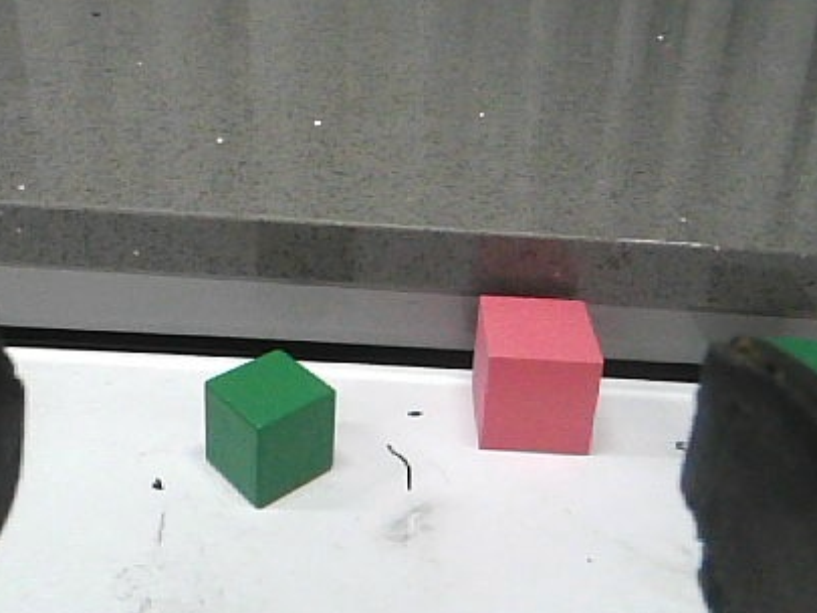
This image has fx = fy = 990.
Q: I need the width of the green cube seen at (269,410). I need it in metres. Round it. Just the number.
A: 0.07
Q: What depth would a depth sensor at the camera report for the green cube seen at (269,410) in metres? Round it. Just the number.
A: 0.48
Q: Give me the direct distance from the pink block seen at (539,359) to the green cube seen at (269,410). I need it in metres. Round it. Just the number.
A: 0.14
